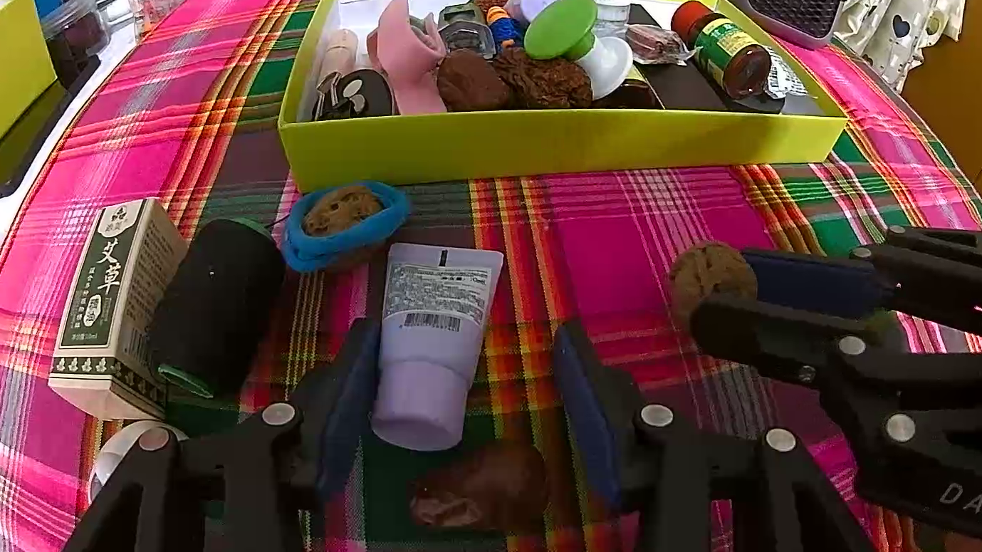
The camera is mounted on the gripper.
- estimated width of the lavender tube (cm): 3
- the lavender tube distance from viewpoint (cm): 11
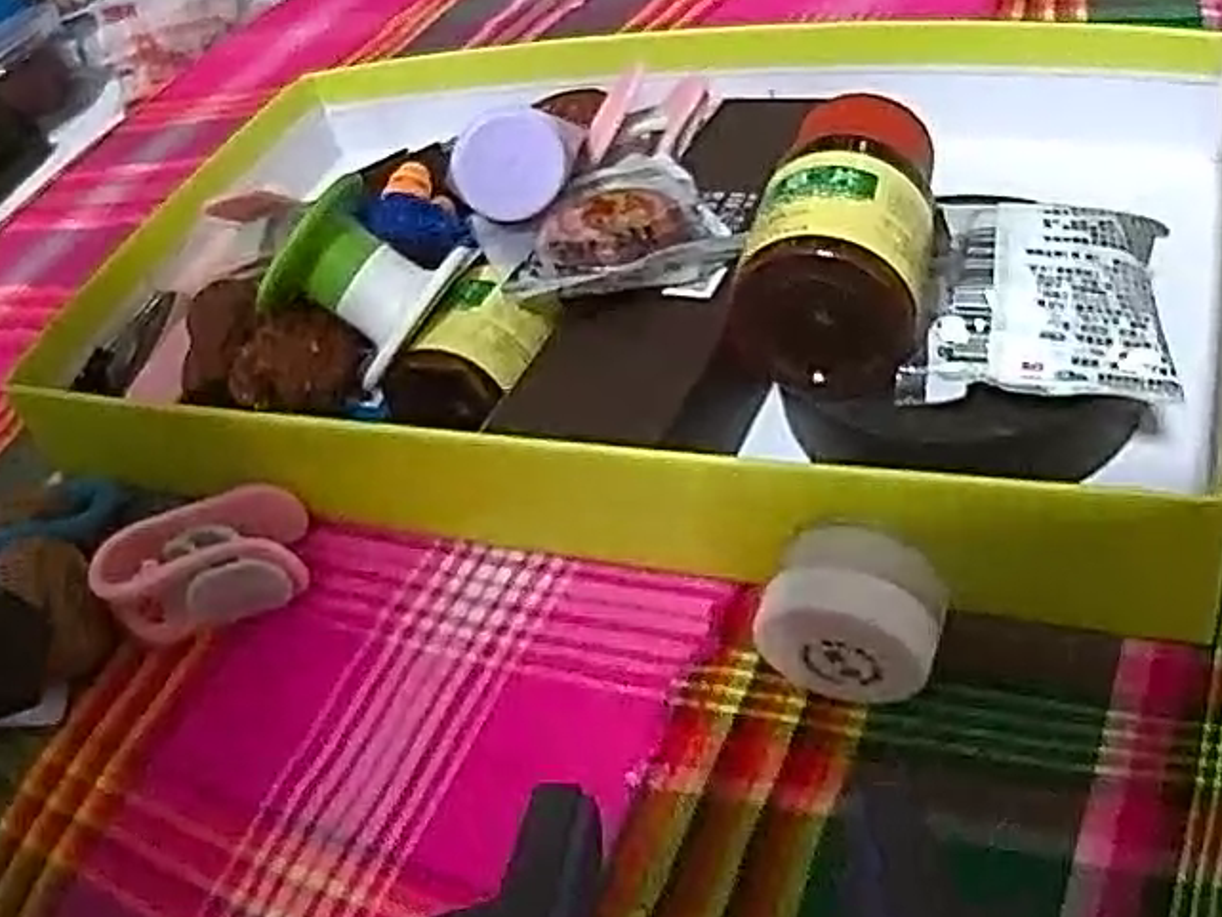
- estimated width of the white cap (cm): 3
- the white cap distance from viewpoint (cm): 17
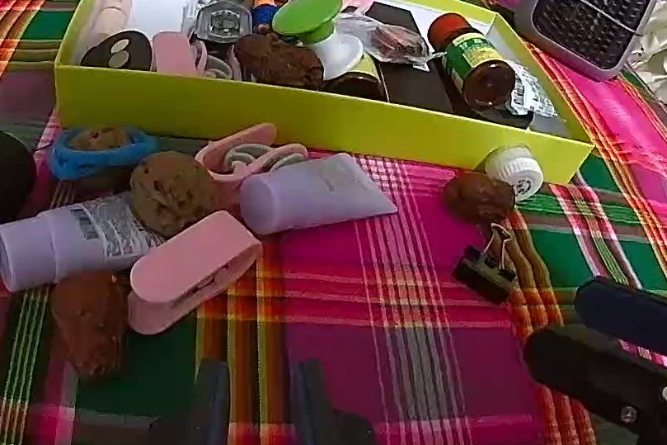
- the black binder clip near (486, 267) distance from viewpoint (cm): 20
